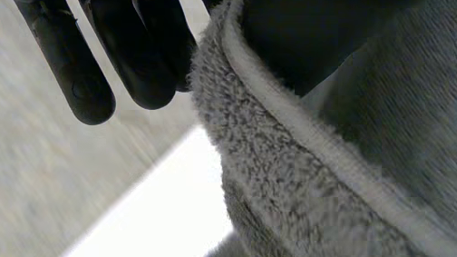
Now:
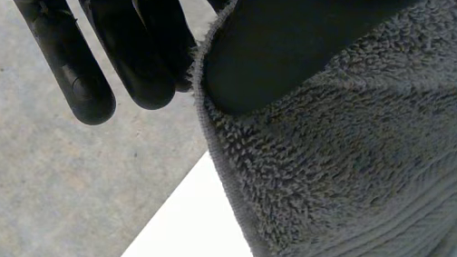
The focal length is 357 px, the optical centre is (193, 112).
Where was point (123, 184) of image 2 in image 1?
[12, 241]
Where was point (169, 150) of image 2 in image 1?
[70, 207]
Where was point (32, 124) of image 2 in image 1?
out of view
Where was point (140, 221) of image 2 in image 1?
out of view
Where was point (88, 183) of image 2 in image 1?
out of view
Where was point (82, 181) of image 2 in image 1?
out of view
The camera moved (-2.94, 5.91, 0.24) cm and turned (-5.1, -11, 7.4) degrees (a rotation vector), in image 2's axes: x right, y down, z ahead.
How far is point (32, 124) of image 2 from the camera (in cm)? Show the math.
In image 1: out of view, so can't triangulate
Depth ~ 62.7 cm
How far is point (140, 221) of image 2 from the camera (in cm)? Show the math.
In image 1: out of view, so can't triangulate
Depth ~ 66.3 cm
